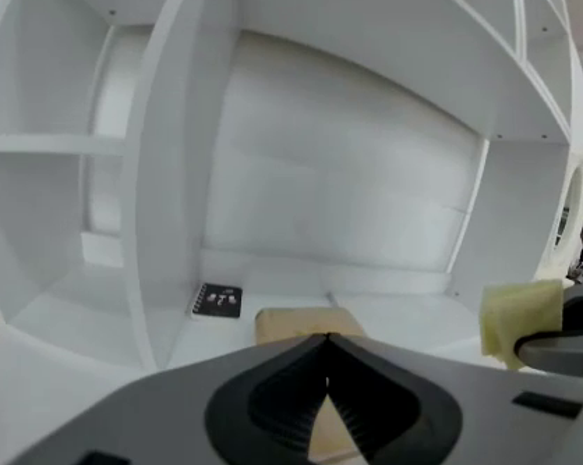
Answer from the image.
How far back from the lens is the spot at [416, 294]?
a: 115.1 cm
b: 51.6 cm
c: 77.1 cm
b
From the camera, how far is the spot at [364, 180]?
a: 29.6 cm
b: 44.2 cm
b
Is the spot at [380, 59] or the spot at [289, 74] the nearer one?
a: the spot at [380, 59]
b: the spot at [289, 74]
a
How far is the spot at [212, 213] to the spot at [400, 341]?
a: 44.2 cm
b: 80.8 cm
a
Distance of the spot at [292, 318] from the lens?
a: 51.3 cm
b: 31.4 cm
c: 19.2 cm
b
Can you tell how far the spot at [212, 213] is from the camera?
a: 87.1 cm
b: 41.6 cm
b
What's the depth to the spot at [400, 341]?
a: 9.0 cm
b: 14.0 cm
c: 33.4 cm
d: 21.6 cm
c
